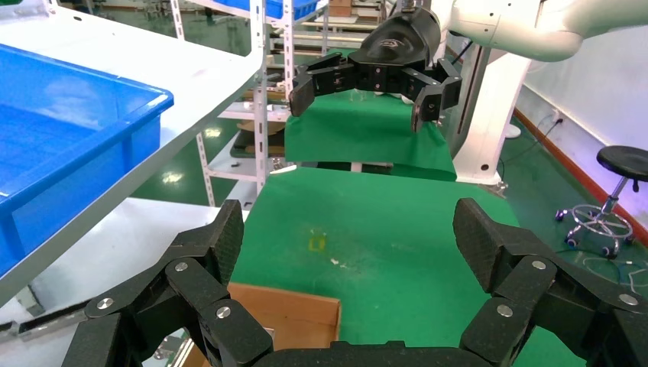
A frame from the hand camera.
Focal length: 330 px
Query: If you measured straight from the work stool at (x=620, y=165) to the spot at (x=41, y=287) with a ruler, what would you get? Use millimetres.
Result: Somewhere around 2543 mm.
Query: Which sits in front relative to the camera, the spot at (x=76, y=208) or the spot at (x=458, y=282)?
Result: The nearer one is the spot at (x=76, y=208).
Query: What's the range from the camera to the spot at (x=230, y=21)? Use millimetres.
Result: Depth: 4804 mm.
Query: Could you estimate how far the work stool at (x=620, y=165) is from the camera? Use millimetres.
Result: Estimated at 1846 mm.
